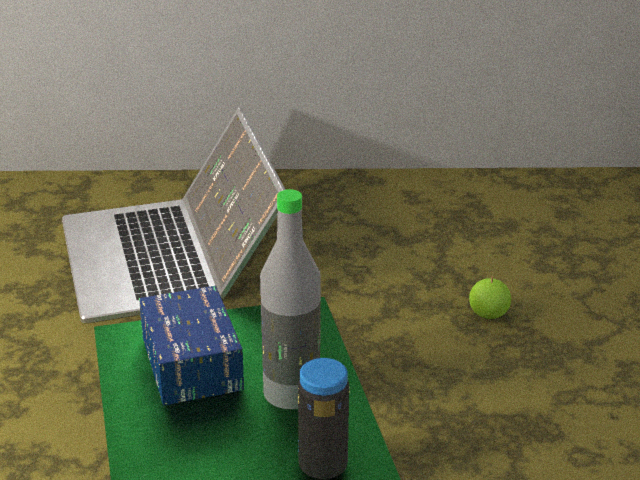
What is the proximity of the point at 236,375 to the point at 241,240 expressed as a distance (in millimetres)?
263

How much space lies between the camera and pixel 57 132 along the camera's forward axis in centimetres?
203.8

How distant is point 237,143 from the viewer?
1856mm

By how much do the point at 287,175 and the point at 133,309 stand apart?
1.604ft

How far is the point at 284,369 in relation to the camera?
1475 mm

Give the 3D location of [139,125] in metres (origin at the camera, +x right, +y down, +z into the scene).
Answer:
(-0.320, -0.203, 2.034)

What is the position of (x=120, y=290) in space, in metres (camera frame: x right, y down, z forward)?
(-0.300, 0.076, 1.725)

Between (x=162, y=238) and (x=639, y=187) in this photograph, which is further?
(x=639, y=187)

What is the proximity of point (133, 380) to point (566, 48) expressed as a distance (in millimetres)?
950

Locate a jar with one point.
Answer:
(323, 418)

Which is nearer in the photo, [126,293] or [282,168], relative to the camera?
[126,293]

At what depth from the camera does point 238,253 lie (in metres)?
1.71

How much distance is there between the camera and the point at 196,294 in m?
1.61

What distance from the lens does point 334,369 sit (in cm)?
134.4

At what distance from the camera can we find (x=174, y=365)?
4.873 feet

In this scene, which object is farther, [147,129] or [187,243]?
[147,129]

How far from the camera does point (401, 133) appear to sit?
2.05 m

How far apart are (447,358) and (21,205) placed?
0.81m

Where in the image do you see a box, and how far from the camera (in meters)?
(191, 345), 1.510 meters
